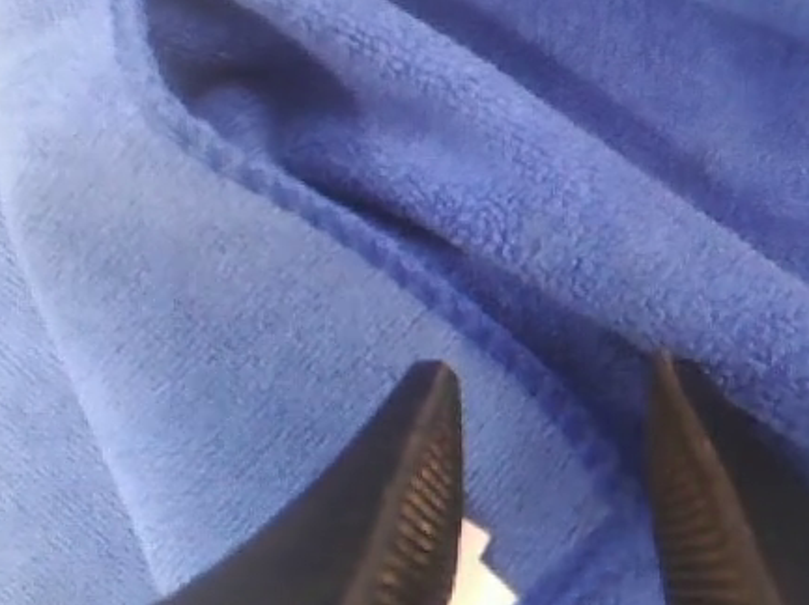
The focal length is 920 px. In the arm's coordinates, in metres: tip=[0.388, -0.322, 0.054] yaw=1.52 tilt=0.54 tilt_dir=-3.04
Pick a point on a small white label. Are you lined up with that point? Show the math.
Small white label: pixel (473, 598)
Going straight down, the gripper lands at: (554, 426)
Gap right in the image ≈ -0.011 m
Gap up in the image ≈ -0.023 m
Image right, in the arm's axes = (cos(yaw), sin(yaw)) = (cos(1.52), sin(1.52)) = (0.051, 0.999)
Image up, in the arm's axes = (-sin(yaw), cos(yaw)) = (-0.999, 0.051)
Move = gap right × image right + gap up × image up = -0.011 × (0.051, 0.999) + (-0.023) × (-0.999, 0.051) = (0.022, -0.012) m
Target = tip + move = (0.388, -0.322) + (0.022, -0.012) = (0.410, -0.334) m
Length of the move = √(0.022² + (-0.012)²) = 0.025 m
Lined up (within 0.02 m)? 0.025 ≥ 0.02, so no
